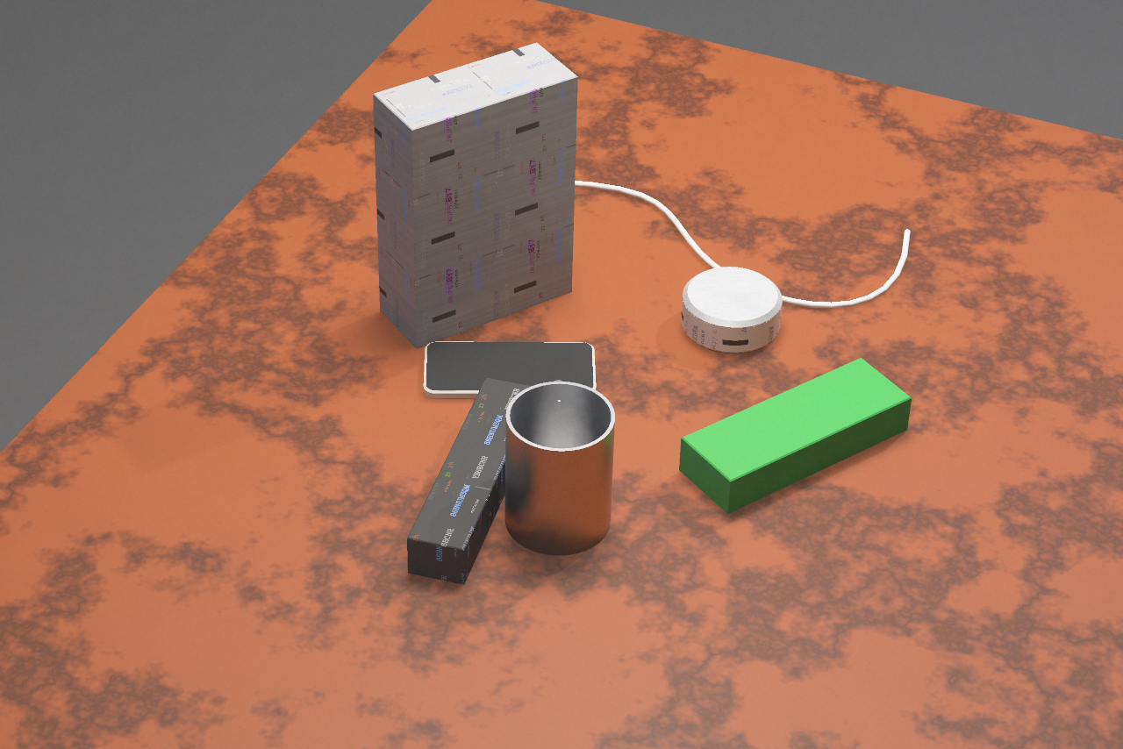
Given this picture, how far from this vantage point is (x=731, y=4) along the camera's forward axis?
153.82 inches

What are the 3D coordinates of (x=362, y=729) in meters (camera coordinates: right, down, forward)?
(-0.140, 0.251, 1.736)

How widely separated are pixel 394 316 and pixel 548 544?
1.027 feet

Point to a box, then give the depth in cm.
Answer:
[464,491], 188.0 cm

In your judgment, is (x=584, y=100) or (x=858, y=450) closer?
(x=858, y=450)

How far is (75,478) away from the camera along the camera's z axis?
6.361 ft

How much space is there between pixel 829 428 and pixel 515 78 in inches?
15.04

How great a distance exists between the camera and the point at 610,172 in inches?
90.22

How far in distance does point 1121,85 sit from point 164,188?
145.0cm

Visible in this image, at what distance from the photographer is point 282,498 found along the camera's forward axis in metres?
1.93

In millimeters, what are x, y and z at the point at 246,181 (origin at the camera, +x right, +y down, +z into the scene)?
(-447, -274, 3490)

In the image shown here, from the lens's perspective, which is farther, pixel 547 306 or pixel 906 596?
pixel 547 306

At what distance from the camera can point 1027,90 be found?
372.4 centimetres

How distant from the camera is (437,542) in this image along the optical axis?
6.020 feet

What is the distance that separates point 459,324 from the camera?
82.22 inches

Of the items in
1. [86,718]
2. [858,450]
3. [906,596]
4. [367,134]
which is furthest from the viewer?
[367,134]

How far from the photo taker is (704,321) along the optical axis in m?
2.06

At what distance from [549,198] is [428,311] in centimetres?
13.9

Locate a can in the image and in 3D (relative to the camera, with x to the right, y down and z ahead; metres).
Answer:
(731, 310), at (0.143, -0.054, 2.071)
